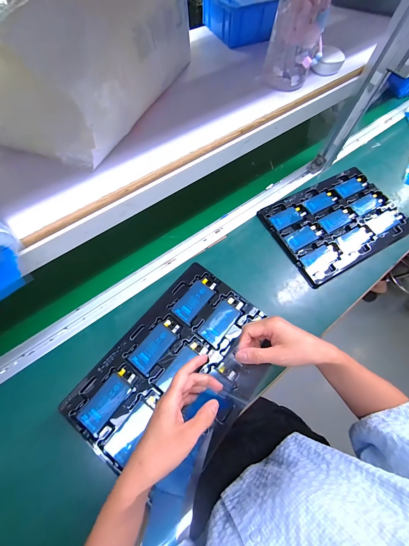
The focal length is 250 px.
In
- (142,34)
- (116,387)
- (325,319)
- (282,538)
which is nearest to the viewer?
(282,538)

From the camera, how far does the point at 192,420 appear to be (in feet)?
1.00

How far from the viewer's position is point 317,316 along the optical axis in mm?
500

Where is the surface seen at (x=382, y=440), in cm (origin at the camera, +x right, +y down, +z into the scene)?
(23.1, 21.5, 31.9)

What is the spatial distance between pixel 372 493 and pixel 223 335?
0.865 feet

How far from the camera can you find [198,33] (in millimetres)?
505

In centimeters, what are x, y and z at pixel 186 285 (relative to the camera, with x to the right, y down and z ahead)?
(-3.5, 2.4, 48.4)

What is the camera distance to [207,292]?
481 mm

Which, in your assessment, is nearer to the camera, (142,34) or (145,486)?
(145,486)

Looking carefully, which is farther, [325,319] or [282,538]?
[325,319]

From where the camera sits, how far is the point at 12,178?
1.112 feet

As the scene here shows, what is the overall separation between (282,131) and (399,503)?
0.53 meters

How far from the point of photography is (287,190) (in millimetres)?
630

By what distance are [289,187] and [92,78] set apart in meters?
0.50

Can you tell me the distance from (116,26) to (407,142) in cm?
87.0

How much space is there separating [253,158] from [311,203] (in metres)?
0.20

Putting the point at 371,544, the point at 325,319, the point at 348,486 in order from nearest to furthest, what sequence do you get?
the point at 371,544
the point at 348,486
the point at 325,319

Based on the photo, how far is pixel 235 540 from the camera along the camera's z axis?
0.849 feet

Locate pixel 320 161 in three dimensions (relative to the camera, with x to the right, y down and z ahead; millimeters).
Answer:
(314, -299, 648)

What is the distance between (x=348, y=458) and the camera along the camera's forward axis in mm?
304

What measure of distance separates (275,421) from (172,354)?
0.28 meters

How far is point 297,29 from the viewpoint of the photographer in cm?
35.8

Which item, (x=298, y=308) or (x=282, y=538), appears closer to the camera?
(x=282, y=538)
